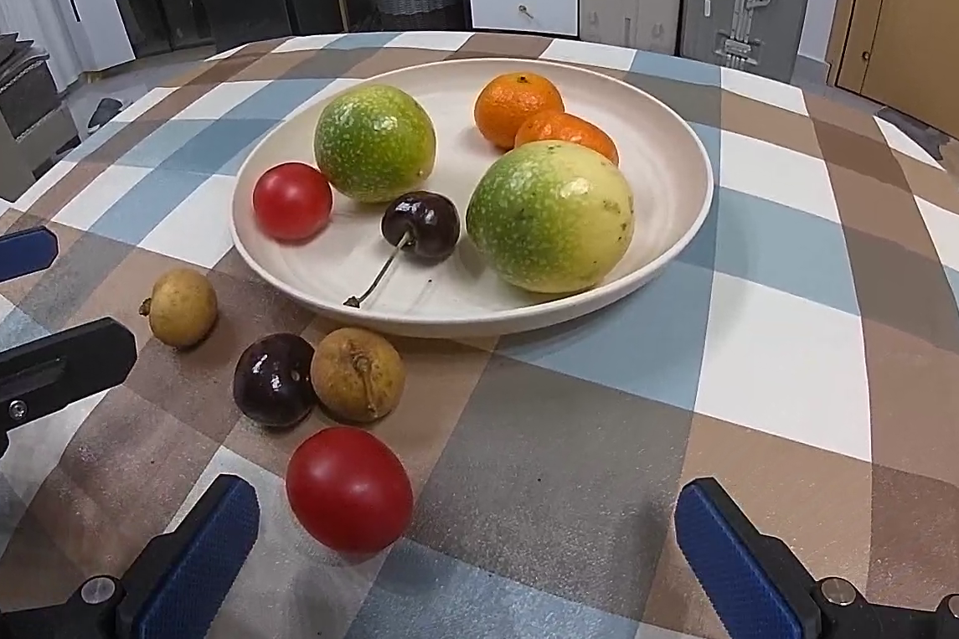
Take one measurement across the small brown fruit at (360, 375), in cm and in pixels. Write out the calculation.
True size ~ 2.6 cm
Opposite edges: (311, 365), (403, 385)
Size in the image = sqrt((403 - 311)**2 + (385 - 365)**2) = 94 px
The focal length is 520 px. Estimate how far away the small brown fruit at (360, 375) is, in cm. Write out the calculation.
Depth = focal length * true size / size in the image = 520 * 2.6 / 94 = 14.4 cm
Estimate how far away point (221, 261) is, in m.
0.206
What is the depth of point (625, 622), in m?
0.106
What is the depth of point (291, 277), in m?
0.176
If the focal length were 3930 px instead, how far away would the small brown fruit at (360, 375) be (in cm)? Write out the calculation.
Depth = focal length * true size / size in the image = 3930 * 2.6 / 94 = 108.7 cm
